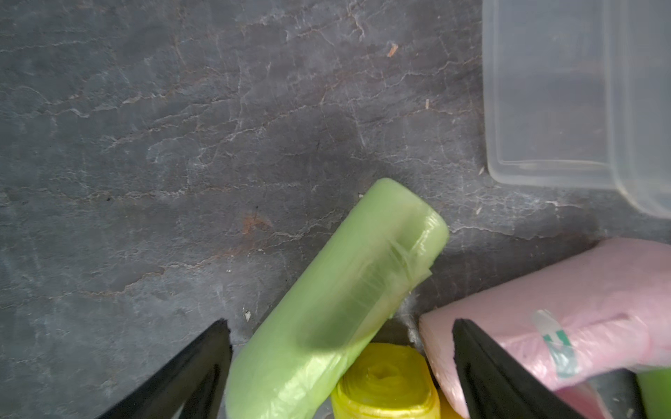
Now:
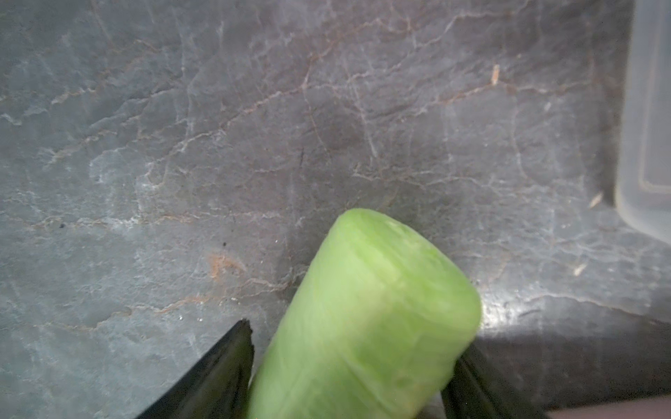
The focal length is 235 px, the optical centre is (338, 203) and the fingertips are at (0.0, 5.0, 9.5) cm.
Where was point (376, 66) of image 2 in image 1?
[364, 95]
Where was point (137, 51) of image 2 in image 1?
[205, 73]
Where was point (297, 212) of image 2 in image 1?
[313, 182]
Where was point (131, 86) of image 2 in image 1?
[196, 95]
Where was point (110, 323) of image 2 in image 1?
[140, 284]
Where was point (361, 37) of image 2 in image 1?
[355, 79]
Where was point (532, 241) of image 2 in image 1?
[453, 195]
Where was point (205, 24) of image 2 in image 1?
[258, 62]
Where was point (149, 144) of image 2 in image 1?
[204, 135]
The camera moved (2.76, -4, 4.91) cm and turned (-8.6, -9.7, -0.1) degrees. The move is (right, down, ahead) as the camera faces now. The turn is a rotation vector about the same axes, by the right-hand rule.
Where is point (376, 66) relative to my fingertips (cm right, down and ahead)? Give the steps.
In image 1: (364, 95)
Lens distortion: small
With the camera's turn undone = (364, 95) rotated by (8.6, 9.7, 0.1) degrees = (410, 44)
Parallax in x = 410 - 376 = 34 px
Pixels from centre = 410 - 338 = 72 px
Depth = (focal length * move right - pixels from centre * move ahead) / parallax = (235 * 2.76 - 72 * 4.91) / 34 = (648.6 - 353.52) / 34 = 295.08 / 34 = 8.7 cm
Right of the camera ≈ 1.4 cm
Down from the camera ≈ -4.7 cm
From the fingertips = (right, down, depth) - fingertips = (1.4, -4.7, 8.7) - (0.0, 5.0, 9.5) = (1.4, -9.7, -0.8) cm
Between the fingers? no
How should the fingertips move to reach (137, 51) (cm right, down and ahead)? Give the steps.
In image 1: (205, 73)
Lens distortion: small
With the camera's turn undone = (205, 73) rotated by (8.6, 9.7, 0.1) degrees = (244, 35)
Parallax in x = 244 - 137 = 107 px
Pixels from centre = 244 - 338 = -94 px
Depth = (focal length * move right - pixels from centre * move ahead) / parallax = (235 * 2.76 - (-94) * 4.91) / 107 = (648.6 - (-461.54)) / 107 = 1110.14 / 107 = 10.4 cm
Right of the camera ≈ -9.0 cm
Down from the camera ≈ -6.3 cm
From the fingertips = (right, down, depth) - fingertips = (-9.0, -6.3, 10.4) - (0.0, 5.0, 9.5) = (-9.0, -11.3, 0.9) cm
Between the fingers? no
